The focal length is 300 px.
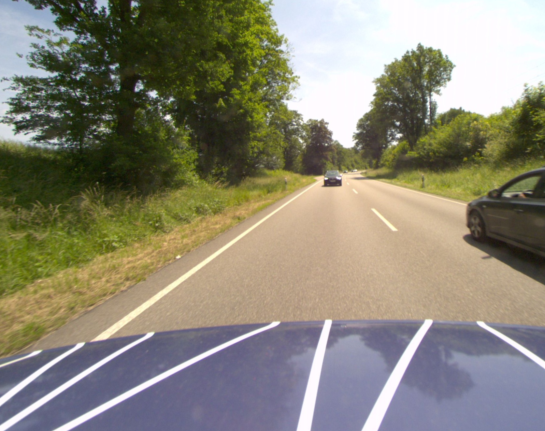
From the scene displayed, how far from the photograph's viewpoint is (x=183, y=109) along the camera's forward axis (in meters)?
24.1

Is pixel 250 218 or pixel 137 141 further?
pixel 137 141

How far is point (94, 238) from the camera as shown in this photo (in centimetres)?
709

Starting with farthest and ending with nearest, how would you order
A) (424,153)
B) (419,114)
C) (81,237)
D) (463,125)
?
(419,114)
(424,153)
(463,125)
(81,237)

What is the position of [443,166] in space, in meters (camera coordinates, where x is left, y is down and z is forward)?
(-19.87, -5.41, 30.95)

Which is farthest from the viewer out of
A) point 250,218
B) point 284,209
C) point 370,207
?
point 284,209

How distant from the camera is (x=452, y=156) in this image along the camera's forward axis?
27.2 metres

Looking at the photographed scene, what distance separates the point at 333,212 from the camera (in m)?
11.3

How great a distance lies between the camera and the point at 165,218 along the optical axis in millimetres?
9592

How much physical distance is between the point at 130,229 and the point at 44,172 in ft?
26.0

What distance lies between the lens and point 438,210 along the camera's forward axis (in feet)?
34.3

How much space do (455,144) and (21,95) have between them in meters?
31.1

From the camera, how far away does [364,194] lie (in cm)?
1799

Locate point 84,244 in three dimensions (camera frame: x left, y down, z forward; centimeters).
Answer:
(380, 53, 726)

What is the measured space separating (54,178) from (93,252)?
6.97 m

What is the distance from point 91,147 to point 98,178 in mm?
1764

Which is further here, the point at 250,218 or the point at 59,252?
the point at 250,218

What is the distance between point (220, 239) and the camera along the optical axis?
317 inches

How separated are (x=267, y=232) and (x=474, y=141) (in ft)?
83.9

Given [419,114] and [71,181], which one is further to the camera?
[419,114]

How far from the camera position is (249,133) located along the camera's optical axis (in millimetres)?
23437

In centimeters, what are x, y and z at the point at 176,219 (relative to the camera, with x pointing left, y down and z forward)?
(285, 7, 1015)

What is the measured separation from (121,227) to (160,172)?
6.34m
